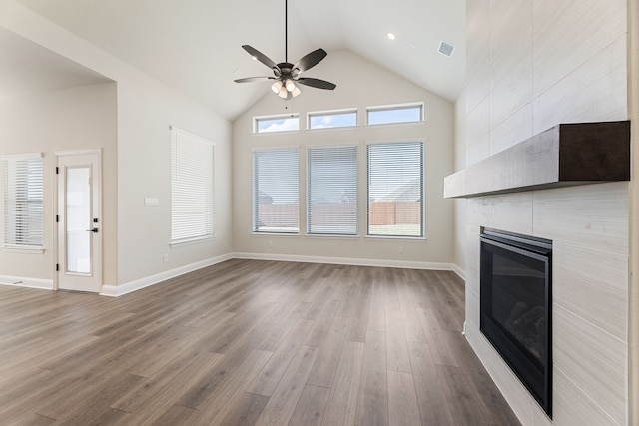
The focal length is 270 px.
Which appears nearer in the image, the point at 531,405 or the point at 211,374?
the point at 531,405

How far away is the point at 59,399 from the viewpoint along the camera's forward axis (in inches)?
72.6

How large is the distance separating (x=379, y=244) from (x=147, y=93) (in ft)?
17.1

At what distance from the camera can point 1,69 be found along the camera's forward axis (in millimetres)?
3801

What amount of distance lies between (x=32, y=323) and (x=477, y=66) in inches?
207

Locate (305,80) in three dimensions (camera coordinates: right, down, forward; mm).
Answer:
(-200, -1833, 3785)

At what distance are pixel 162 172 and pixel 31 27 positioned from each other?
2.30 meters

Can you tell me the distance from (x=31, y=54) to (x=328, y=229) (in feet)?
17.6

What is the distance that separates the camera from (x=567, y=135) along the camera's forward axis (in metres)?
0.90

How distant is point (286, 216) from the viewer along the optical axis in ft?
21.9

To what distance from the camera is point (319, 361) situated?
2297 millimetres

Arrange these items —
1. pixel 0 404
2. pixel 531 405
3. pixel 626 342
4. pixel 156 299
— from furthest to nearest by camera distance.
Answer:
pixel 156 299 > pixel 0 404 > pixel 531 405 > pixel 626 342

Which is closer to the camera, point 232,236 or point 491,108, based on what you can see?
point 491,108

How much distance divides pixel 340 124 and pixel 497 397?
5590 millimetres

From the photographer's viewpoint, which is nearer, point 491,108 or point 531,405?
point 531,405

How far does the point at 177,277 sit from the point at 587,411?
5469 millimetres

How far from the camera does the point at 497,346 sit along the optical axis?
1.96m

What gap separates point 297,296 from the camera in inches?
157

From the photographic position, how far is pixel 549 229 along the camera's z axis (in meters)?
1.34

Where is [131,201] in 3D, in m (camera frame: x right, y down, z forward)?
(-2.96, -0.19, 4.31)

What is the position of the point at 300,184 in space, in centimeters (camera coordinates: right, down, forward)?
(-46, -69, 655)

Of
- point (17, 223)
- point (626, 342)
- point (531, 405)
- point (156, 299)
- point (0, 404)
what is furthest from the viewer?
point (17, 223)

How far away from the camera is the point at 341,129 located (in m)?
6.23
